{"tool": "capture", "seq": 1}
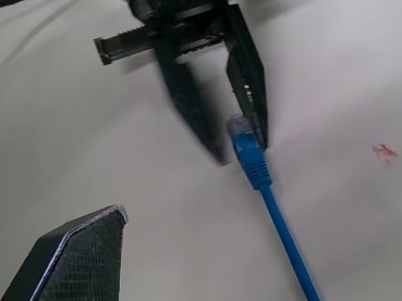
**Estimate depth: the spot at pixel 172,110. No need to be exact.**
250 mm

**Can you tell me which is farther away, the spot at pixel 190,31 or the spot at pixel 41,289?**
the spot at pixel 190,31

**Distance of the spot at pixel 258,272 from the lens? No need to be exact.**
189 mm

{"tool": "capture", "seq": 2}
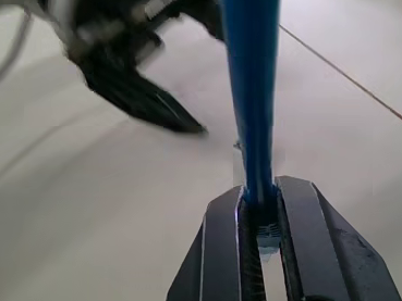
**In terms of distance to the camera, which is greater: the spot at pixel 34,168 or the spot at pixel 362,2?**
the spot at pixel 362,2

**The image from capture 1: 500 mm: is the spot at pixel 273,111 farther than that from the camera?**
no

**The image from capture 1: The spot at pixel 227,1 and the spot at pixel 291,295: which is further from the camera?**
the spot at pixel 227,1

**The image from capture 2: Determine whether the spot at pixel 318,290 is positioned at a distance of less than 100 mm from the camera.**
yes

